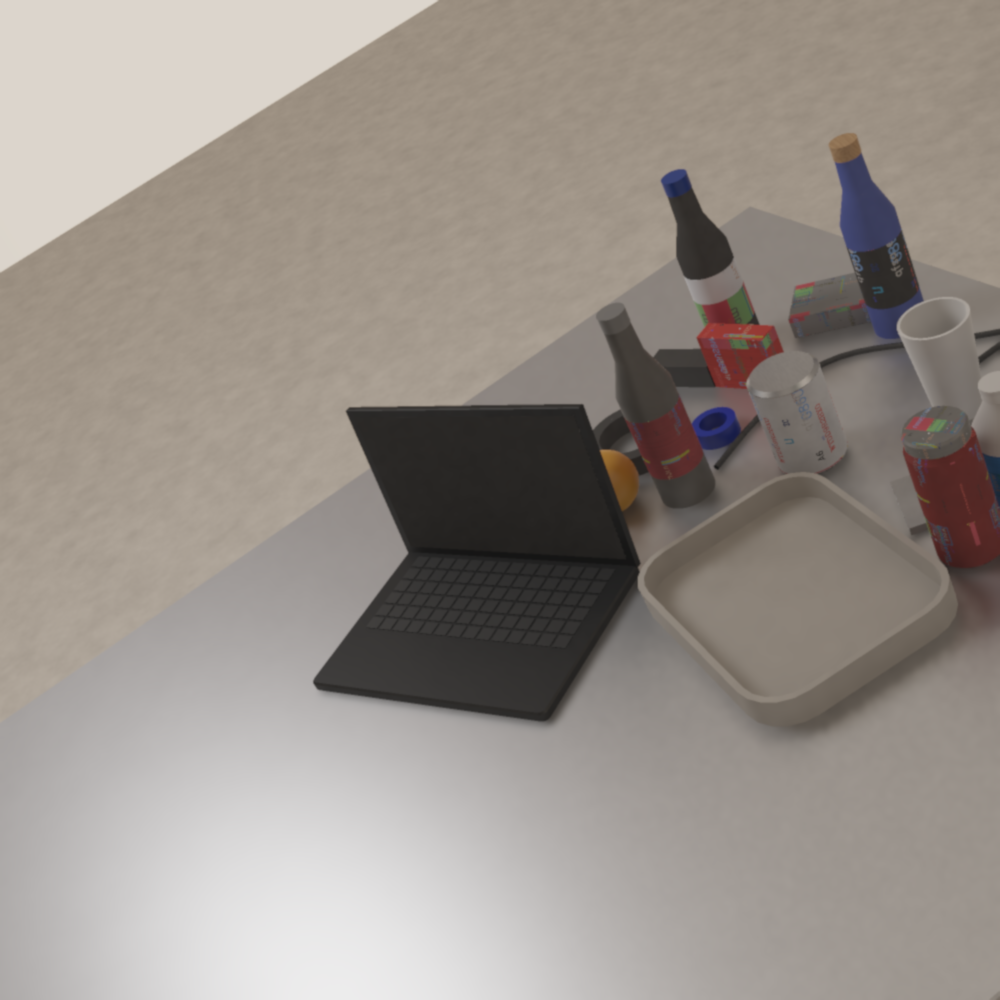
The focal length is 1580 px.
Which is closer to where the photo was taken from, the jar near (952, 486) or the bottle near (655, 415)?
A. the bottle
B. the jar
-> B
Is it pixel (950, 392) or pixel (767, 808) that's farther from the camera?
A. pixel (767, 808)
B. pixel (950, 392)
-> B
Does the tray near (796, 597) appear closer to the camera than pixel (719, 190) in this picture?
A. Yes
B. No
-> A
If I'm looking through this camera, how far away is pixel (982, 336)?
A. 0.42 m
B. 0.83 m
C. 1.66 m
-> C
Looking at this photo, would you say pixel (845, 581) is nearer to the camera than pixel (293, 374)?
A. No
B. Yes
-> B
